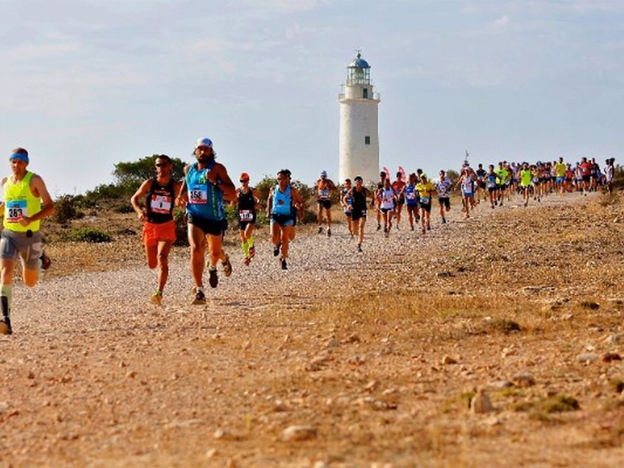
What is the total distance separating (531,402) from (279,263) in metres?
15.6

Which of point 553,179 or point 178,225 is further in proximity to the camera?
point 553,179

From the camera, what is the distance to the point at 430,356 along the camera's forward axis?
1036 cm

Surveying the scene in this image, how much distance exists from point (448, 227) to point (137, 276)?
49.6 feet

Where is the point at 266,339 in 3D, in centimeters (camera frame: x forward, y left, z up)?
(1175, 41, -95)

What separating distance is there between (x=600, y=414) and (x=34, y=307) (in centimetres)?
1030

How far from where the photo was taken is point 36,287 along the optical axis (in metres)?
20.4

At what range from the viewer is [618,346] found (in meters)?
10.4

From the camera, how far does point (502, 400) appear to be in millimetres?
7992

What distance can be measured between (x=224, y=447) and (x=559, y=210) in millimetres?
37297

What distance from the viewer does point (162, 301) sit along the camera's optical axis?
16.2m

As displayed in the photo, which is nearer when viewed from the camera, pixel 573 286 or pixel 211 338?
pixel 211 338

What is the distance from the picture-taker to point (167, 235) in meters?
15.1

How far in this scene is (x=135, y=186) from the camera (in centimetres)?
7924

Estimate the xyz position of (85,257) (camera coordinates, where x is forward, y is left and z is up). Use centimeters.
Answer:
(2844, 492, -52)

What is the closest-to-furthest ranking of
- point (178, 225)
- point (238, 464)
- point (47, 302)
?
point (238, 464) < point (47, 302) < point (178, 225)

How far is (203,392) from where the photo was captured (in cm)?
883

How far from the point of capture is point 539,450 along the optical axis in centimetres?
665

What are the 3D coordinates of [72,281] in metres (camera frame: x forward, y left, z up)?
(21.82, 4.01, -0.79)

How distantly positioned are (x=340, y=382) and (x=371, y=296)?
7.06 metres

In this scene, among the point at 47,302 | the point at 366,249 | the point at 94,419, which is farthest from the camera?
the point at 366,249

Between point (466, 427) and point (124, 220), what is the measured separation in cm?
4403

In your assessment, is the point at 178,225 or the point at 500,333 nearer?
the point at 500,333
